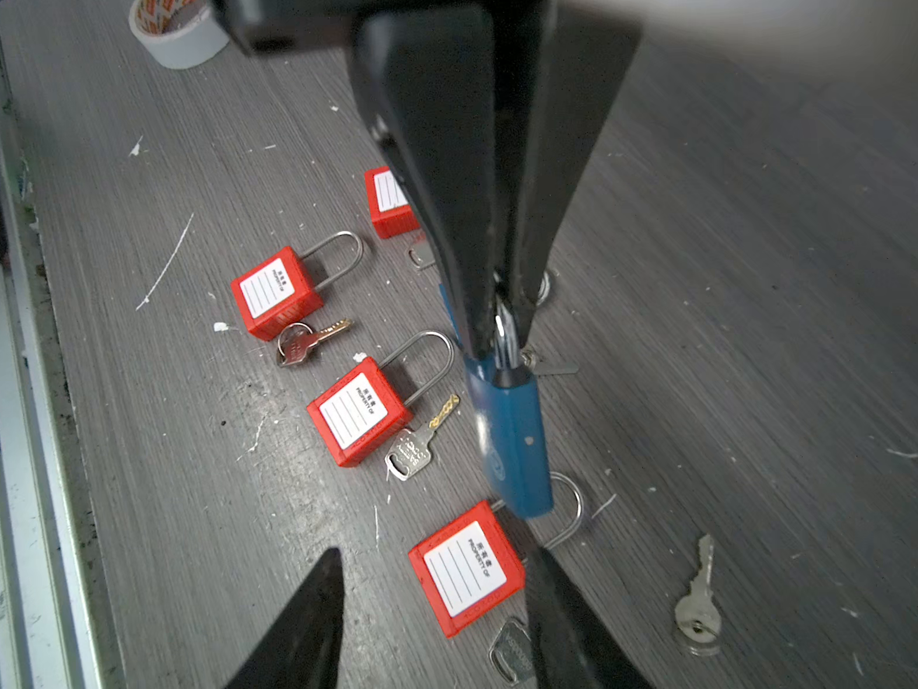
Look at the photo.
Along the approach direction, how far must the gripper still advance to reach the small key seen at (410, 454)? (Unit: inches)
4.2 in
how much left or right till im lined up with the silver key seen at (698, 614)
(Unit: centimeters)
11.9 cm to the right
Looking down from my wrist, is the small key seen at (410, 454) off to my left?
yep
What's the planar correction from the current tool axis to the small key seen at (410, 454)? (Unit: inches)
0.6 in to the left, 2.5 in down
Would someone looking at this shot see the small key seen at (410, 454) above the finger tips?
yep
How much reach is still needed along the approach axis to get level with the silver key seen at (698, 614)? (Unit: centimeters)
4.4 cm
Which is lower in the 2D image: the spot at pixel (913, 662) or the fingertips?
the spot at pixel (913, 662)
